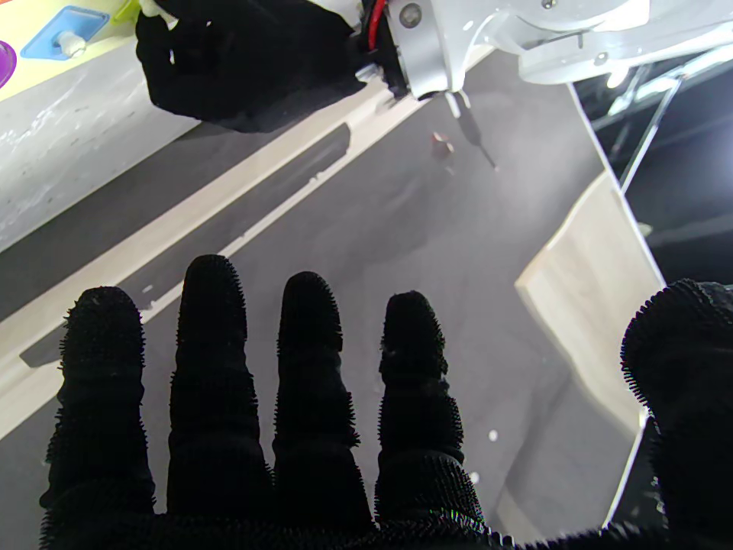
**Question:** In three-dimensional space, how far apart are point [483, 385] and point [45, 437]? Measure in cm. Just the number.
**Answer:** 73.9

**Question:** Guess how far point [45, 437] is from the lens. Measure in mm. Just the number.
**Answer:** 425

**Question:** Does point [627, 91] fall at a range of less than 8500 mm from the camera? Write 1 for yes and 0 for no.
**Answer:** 1

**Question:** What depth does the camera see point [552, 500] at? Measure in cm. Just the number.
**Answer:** 96.0

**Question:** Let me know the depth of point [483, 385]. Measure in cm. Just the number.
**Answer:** 86.7

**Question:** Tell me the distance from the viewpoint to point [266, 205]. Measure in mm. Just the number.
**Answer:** 623

